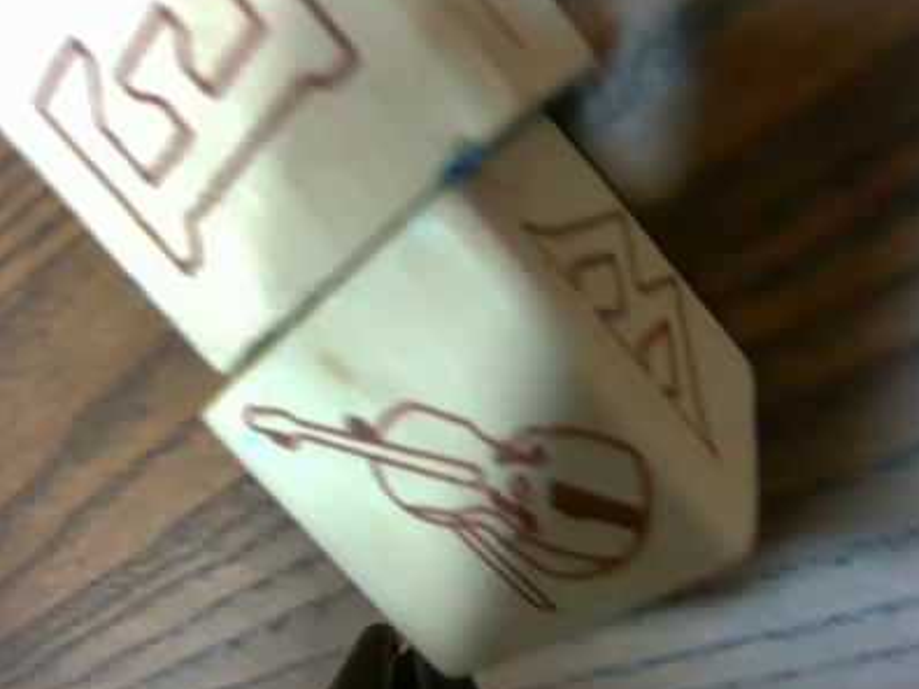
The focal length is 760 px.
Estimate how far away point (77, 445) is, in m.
0.115
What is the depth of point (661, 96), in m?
0.064
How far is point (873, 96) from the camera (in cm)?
5.9
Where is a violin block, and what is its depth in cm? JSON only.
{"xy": [487, 424], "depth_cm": 5.2}
